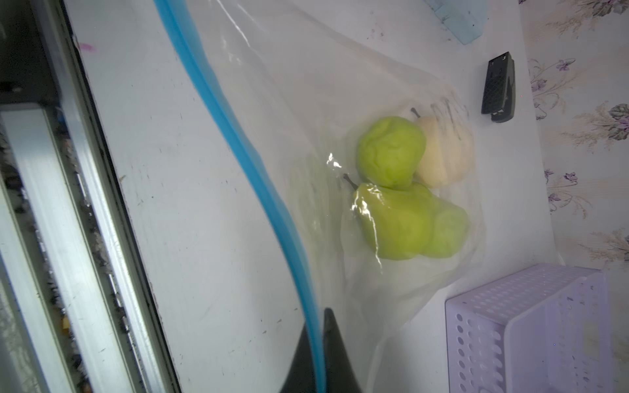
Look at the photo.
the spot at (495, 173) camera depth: 0.41 meters.
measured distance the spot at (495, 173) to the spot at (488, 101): 0.12 meters.
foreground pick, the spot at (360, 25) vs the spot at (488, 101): The spot at (360, 25).
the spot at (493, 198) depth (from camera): 0.40 meters.
